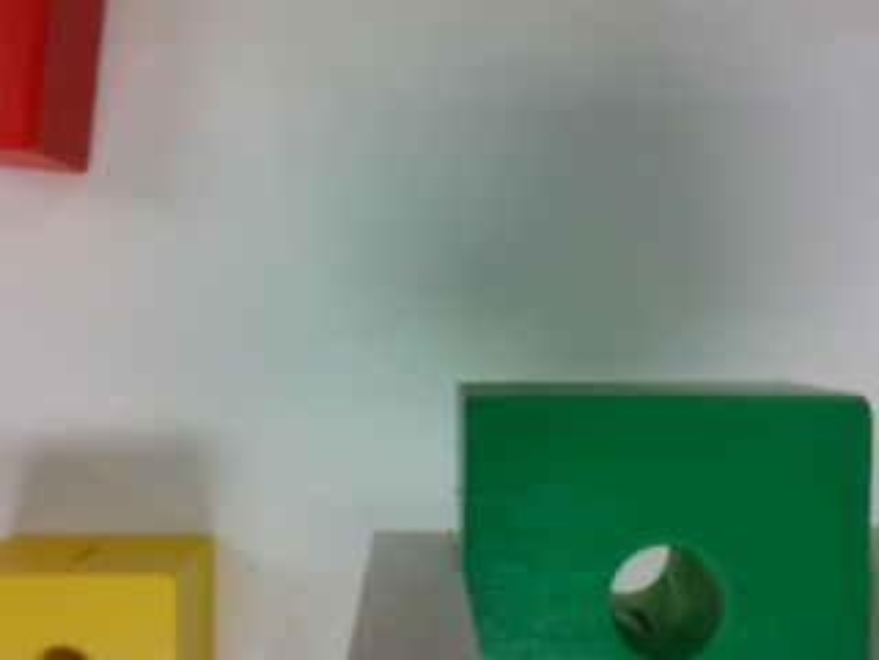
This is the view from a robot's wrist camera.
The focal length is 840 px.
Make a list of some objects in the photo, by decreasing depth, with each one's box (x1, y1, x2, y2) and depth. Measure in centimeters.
- yellow block: [0, 536, 214, 660], 17.9 cm
- red block: [0, 0, 104, 170], 17.7 cm

